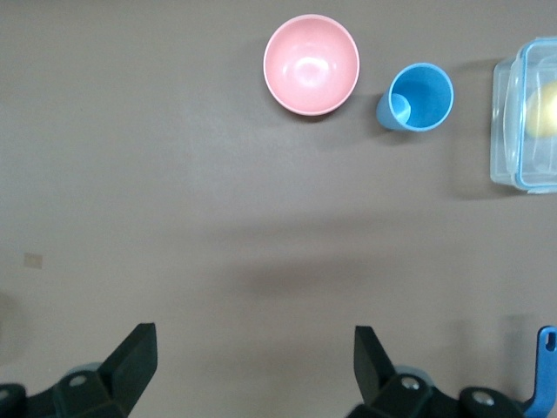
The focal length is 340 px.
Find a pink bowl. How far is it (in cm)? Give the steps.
Pixel: (312, 58)
Edges: (264, 65), (359, 65)
Apparent span = 359 - 264 = 95 px
Actual span: about 13.3 cm
Depth = focal length * actual span / apparent span = 340 * 13.3 / 95 = 47.6 cm
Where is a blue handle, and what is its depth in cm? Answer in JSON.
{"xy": [542, 402], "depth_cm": 49.8}
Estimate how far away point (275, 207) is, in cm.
54.4
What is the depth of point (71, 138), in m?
0.531
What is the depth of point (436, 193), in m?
0.544
